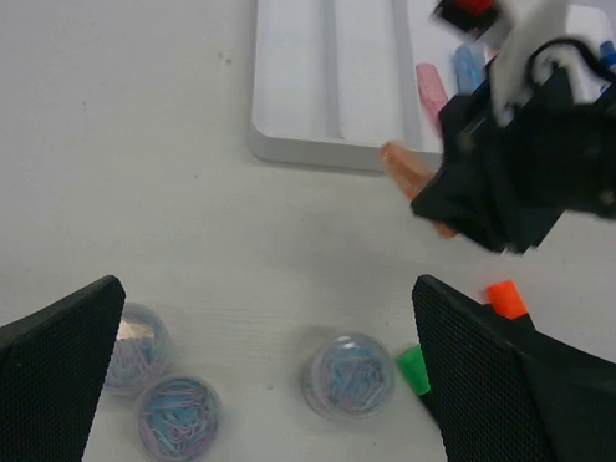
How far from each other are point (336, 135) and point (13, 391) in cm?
39.7

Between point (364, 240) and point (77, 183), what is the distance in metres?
0.252

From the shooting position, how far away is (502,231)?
0.280 meters

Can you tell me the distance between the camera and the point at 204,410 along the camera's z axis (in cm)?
31.7

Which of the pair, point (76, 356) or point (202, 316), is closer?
point (76, 356)

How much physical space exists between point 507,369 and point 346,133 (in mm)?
395

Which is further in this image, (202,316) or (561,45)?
(202,316)

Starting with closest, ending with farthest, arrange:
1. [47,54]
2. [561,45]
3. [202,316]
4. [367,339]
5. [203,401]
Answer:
[561,45]
[203,401]
[367,339]
[202,316]
[47,54]

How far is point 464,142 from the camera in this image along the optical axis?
25.4 cm

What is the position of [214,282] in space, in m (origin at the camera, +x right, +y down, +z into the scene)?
(-0.077, 0.042, 0.395)

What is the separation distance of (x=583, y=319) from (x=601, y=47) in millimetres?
329

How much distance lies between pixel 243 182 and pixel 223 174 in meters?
0.019

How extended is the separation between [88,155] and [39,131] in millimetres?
49

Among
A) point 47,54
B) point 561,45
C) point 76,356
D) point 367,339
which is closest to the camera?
point 76,356

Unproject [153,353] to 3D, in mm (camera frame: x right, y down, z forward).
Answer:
(-104, 82, 323)

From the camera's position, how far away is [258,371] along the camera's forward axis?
1.234 feet

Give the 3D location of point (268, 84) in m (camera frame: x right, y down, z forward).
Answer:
(-0.039, -0.144, 0.474)

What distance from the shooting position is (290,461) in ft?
1.173

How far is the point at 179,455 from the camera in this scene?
12.11 inches

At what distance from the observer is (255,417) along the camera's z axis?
36.3cm

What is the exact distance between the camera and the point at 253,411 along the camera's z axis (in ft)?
1.197

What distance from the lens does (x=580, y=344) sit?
0.440 metres

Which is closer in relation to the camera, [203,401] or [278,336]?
[203,401]
